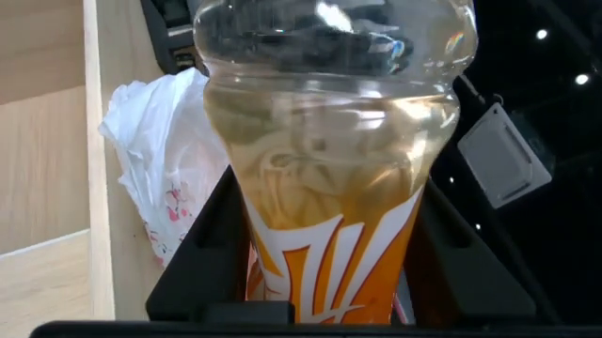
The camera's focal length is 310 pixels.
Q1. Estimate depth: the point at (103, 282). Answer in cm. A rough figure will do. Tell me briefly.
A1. 29 centimeters.

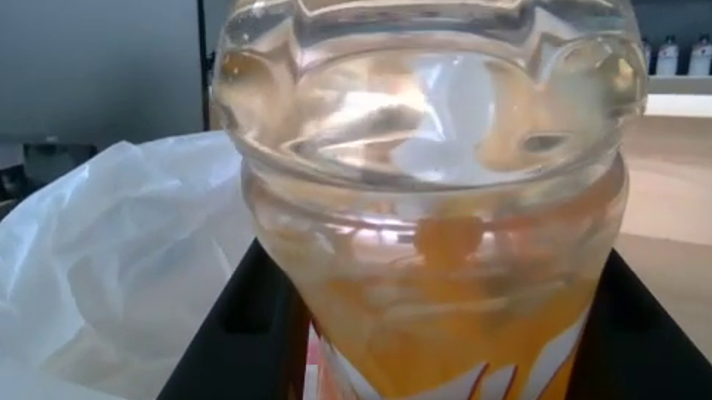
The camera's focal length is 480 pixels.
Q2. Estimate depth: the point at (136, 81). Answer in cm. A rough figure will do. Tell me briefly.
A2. 71 centimeters.

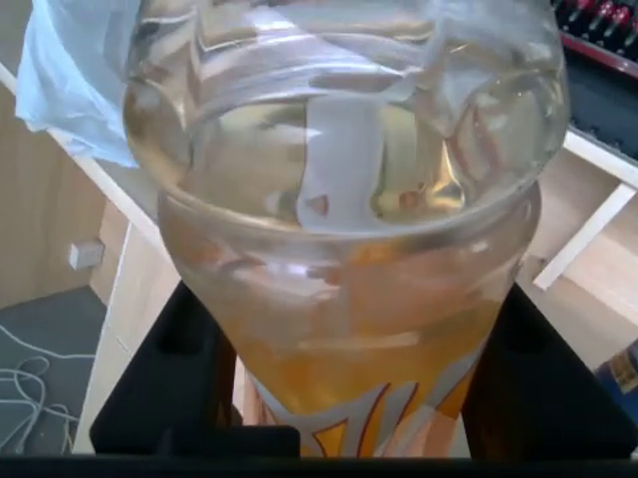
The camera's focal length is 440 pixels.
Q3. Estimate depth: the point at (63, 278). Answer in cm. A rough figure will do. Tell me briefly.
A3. 133 centimeters.

